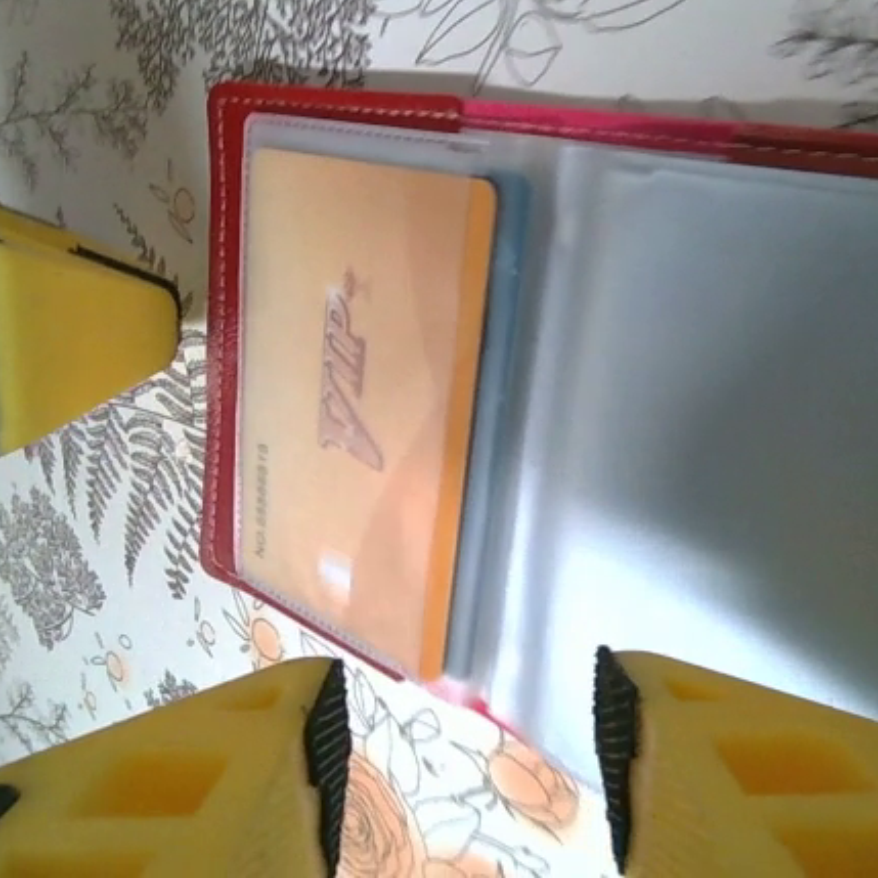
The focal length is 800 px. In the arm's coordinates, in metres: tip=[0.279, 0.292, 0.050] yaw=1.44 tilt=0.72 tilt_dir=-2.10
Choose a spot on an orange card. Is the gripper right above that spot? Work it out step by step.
Orange card: pixel (365, 408)
Spot straight below the gripper: (596, 602)
Offset right in the picture ≈ -0.044 m
Offset up in the picture ≈ 0.023 m
Picture right, in the arm's axes = (cos(yaw), sin(yaw)) = (cos(1.44), sin(1.44)) = (0.130, 0.991)
Picture up, in the arm's axes = (-sin(yaw), cos(yaw)) = (-0.991, 0.130)
Move = offset right × picture right + offset up × picture up = -0.044 × (0.130, 0.991) + 0.023 × (-0.991, 0.130) = (-0.029, -0.041) m
Target = tip + move = (0.279, 0.292) + (-0.029, -0.041) = (0.250, 0.251) m
Distance to move = √((-0.029)² + (-0.041)²) = 0.050 m
Lined up (within 0.02 m)? 0.050 ≥ 0.02, so no
